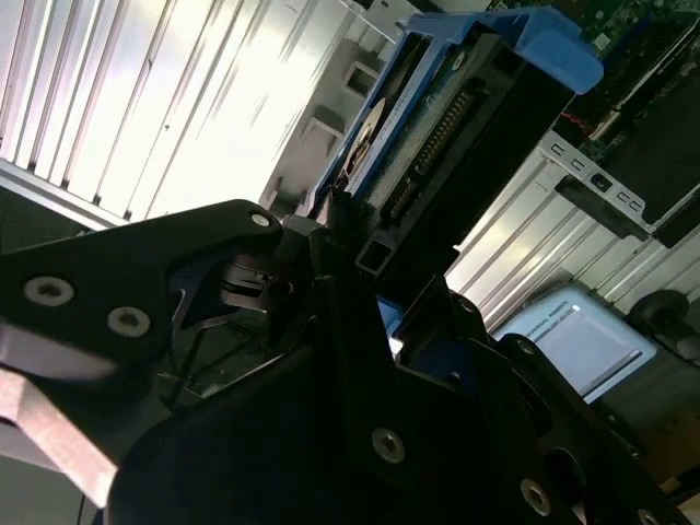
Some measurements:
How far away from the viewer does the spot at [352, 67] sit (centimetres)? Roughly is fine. Estimated at 43 centimetres.
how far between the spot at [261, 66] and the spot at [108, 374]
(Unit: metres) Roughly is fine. I'd say 0.47 metres.
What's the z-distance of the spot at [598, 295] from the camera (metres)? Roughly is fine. It's 0.62 metres away.
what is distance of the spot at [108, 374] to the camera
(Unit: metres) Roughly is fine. Approximately 0.06 metres.
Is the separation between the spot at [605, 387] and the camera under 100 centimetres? yes
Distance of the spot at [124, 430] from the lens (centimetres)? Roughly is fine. 6 centimetres from the camera.
